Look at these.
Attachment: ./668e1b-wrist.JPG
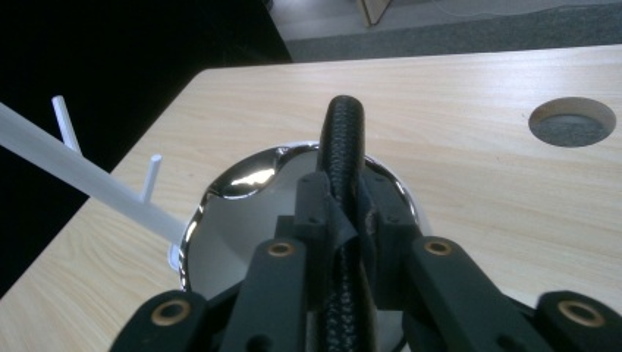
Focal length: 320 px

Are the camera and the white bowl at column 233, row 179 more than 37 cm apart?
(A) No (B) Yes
A
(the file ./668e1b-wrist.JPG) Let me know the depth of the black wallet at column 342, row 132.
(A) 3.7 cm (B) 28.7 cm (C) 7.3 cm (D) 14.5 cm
D
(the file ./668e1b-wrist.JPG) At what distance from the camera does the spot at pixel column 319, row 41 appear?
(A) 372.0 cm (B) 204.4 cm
B
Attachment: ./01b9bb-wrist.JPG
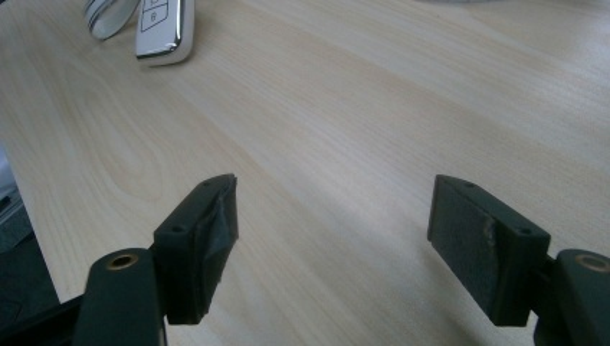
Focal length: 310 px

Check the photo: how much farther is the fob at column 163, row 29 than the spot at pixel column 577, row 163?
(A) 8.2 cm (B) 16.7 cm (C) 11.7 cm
A
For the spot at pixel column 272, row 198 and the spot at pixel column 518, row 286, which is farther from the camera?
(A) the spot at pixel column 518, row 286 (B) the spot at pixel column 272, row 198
B
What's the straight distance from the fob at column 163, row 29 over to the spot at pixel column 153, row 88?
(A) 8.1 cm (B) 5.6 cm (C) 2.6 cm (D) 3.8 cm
D
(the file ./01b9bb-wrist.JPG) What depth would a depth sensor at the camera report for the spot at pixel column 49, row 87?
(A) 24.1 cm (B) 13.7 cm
A
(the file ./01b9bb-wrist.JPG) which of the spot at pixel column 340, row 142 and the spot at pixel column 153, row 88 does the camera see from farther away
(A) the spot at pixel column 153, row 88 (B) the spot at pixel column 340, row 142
A
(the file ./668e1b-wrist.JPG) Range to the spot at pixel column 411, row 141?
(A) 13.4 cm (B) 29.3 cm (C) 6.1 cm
B
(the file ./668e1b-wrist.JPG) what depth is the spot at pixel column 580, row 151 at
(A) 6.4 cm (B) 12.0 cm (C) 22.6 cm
C
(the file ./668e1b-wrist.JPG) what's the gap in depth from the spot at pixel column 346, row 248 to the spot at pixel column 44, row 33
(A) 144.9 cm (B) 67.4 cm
B
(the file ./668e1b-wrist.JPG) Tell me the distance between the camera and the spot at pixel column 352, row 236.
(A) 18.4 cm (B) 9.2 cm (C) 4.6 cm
B
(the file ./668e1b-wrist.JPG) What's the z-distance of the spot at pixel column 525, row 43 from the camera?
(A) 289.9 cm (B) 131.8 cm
B
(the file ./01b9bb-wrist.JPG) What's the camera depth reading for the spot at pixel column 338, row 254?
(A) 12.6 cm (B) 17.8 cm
A
